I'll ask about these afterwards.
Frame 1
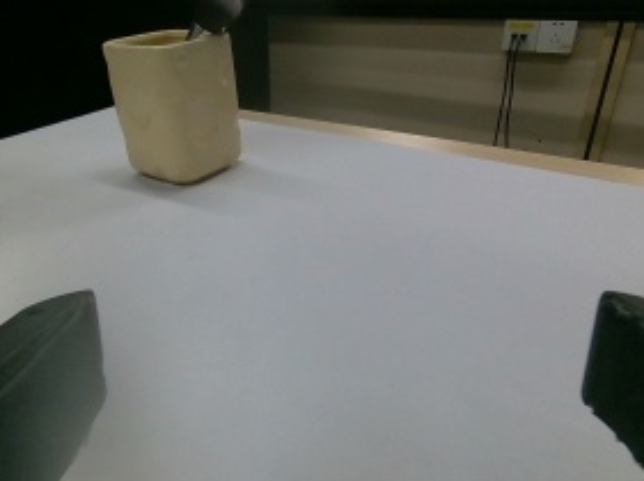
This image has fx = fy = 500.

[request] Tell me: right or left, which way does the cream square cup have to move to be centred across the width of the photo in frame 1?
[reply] Right.
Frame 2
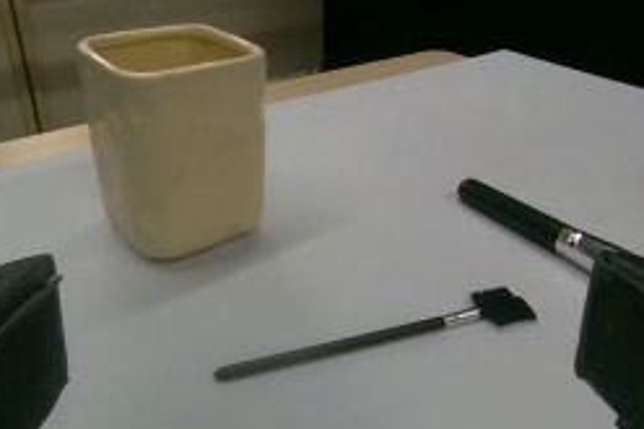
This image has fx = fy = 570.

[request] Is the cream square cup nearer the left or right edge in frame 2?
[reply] Left.
